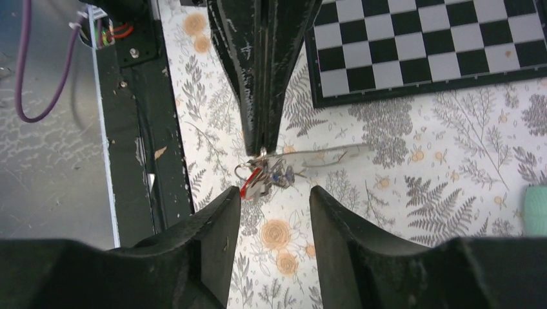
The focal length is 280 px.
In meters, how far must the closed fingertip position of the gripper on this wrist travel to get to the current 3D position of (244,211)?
0.26

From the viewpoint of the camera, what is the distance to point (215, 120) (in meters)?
0.42

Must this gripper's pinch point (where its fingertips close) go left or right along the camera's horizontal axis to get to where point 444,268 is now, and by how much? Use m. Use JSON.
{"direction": "right", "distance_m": 0.022}

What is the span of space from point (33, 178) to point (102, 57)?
232 millimetres

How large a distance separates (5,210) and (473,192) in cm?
70.8

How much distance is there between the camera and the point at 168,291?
55mm

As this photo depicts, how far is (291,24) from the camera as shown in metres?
0.11

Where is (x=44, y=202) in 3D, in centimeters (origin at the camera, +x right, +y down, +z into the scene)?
(-37.4, 7.2, 44.6)

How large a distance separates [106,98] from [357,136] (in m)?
0.40

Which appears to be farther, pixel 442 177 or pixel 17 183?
pixel 17 183

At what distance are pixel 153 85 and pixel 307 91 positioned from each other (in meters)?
0.25

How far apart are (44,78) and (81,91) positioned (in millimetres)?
83

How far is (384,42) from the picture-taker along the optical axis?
38.3 centimetres

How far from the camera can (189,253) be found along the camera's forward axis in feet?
0.22

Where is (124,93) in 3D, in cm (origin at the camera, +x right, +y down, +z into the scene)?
(-24.8, -10.5, 45.2)

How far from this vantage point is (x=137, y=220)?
0.42 metres

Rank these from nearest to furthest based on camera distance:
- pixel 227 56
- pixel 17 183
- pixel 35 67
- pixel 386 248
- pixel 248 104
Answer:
1. pixel 386 248
2. pixel 248 104
3. pixel 227 56
4. pixel 17 183
5. pixel 35 67

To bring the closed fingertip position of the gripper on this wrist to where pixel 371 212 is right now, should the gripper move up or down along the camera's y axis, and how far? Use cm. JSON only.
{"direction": "down", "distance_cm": 5.5}

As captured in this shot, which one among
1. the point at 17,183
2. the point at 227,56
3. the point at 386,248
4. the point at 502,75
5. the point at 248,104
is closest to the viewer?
the point at 386,248

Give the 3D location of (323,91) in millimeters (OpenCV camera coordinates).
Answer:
(65, -92, 386)

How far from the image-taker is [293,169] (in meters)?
0.40

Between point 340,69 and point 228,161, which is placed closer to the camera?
point 340,69

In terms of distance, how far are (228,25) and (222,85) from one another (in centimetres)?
33.1

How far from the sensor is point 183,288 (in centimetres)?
6.0

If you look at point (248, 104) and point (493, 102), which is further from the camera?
point (493, 102)

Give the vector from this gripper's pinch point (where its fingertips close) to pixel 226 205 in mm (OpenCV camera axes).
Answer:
(-19, 1, -39)

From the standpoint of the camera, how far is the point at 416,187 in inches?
14.50
